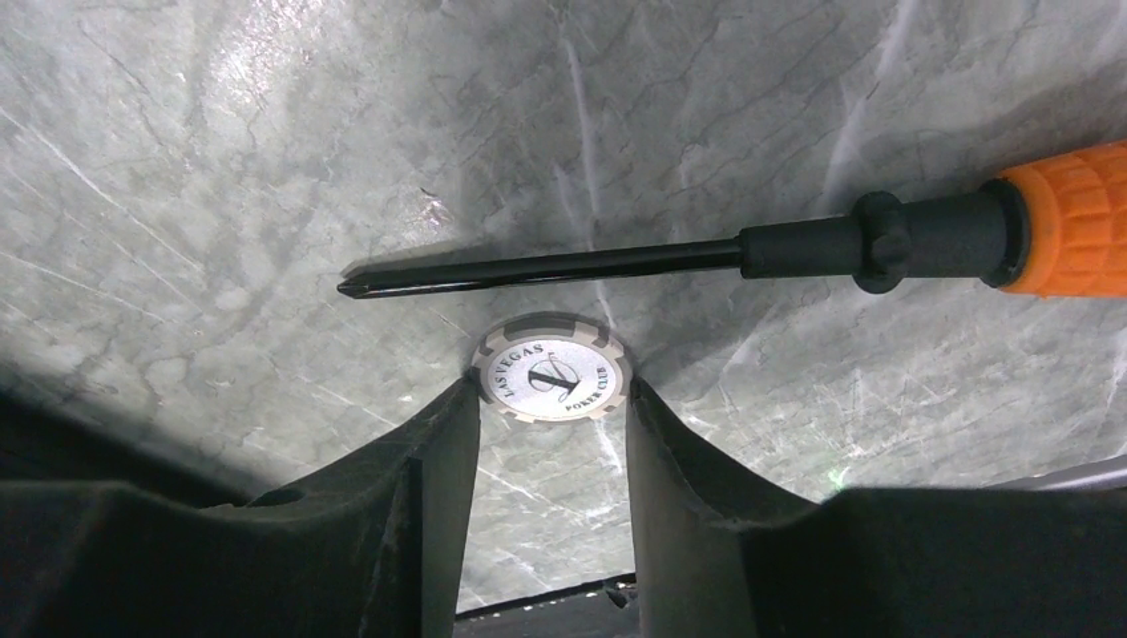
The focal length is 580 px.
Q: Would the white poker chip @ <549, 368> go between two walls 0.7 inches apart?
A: Nope.
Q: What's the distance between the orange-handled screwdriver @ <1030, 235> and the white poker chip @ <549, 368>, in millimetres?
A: 96
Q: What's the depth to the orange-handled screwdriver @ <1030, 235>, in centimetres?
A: 8.8
